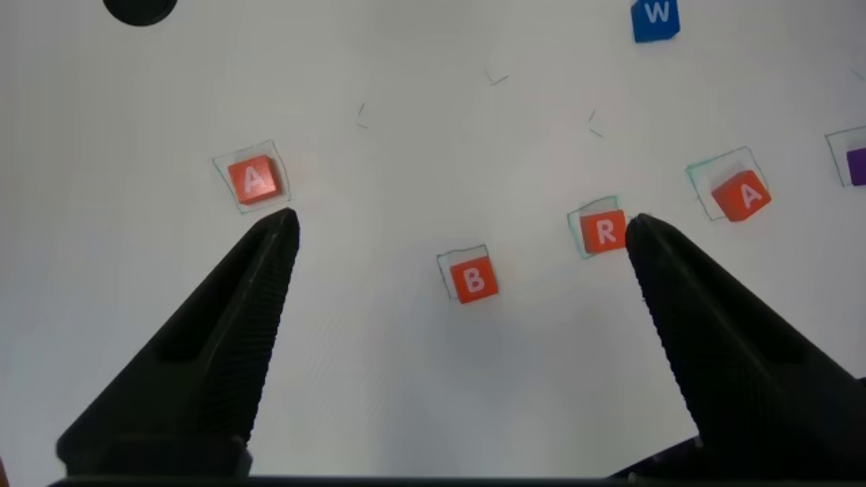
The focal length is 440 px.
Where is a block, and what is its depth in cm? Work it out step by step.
Position in the image: (740, 195)
Edges: (729, 178), (753, 213)
Size in pixels = √((753 − 729)² + (213 − 178)²) = 42 px
Actual size ≈ 3.2 cm
Depth = focal length × actual size / size in pixels = 440 × 3.2 / 42 = 33.5 cm
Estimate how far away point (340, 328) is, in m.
0.338
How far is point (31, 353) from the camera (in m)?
0.328
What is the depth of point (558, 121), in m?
0.348
